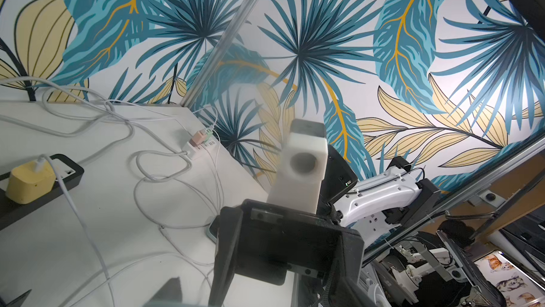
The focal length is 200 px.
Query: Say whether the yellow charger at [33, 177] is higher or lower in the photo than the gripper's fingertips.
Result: higher
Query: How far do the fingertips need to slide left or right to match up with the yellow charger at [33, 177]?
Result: 28.6 centimetres to the left
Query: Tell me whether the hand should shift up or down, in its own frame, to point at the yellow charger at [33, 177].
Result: down
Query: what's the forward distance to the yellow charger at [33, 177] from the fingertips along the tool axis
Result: 16.3 centimetres
